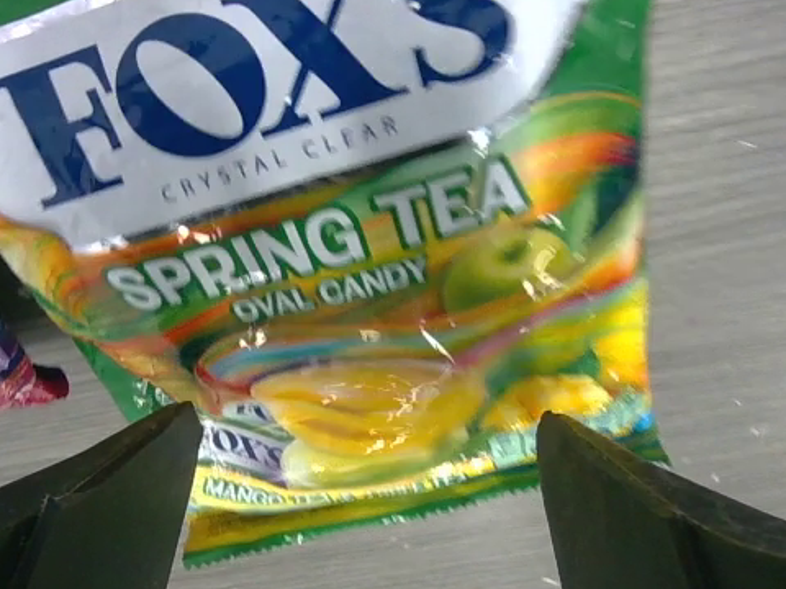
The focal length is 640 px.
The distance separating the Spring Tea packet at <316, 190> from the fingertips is 0.064m.
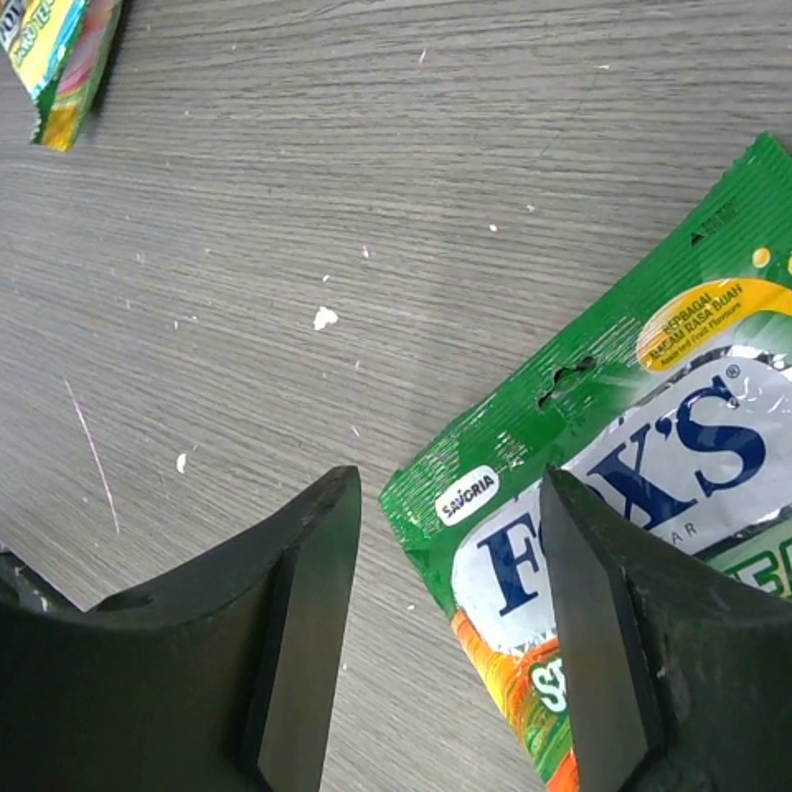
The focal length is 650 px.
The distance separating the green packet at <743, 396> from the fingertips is 0.065m.
